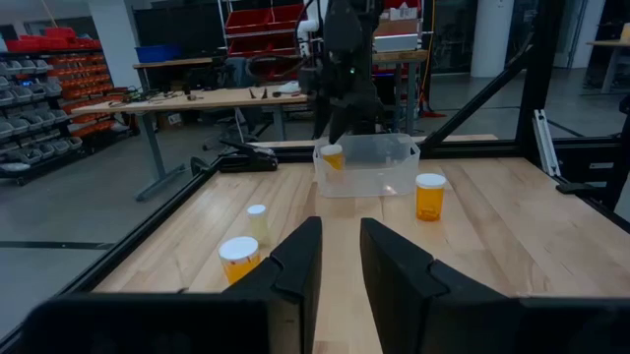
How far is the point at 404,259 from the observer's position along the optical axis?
0.243ft

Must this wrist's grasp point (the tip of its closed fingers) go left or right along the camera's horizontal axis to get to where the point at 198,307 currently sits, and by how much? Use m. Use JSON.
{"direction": "left", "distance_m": 0.023}

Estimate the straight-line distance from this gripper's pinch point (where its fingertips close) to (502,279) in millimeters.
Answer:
356

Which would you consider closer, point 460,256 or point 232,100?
point 460,256

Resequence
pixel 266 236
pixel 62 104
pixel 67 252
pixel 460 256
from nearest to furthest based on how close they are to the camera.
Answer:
pixel 460 256, pixel 266 236, pixel 67 252, pixel 62 104

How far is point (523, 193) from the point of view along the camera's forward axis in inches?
22.26

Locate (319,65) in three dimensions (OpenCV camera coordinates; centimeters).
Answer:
(0.4, -19.7, 54.5)

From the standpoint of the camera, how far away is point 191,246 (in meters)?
0.489

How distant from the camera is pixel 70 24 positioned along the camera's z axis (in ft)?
13.556

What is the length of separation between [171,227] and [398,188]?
1.332 feet

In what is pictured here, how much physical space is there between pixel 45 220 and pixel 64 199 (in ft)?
1.307

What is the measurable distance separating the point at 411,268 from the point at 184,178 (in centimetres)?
318.9

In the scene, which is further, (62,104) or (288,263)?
(62,104)

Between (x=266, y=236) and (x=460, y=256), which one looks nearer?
(x=460, y=256)

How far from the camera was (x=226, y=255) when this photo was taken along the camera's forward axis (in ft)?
1.147

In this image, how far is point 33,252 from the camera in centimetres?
202.8

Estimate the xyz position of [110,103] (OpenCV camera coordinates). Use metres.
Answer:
(-1.613, -0.598, 2.467)

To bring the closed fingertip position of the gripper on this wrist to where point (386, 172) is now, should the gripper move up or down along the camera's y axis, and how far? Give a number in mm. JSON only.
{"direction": "up", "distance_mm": 33}

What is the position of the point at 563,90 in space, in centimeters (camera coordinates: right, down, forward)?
(371.4, -134.8, 475.2)

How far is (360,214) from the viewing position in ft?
1.764

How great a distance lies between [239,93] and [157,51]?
210.5cm

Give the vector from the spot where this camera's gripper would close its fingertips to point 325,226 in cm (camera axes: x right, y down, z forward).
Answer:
(0.3, 5.5, 40.3)

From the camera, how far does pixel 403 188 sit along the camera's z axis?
0.588m

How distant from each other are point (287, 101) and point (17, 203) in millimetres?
2596

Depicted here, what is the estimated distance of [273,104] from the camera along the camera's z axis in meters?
2.153

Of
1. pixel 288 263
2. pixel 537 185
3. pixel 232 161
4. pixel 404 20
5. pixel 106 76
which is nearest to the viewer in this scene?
pixel 288 263

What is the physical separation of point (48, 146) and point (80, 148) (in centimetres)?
32.6
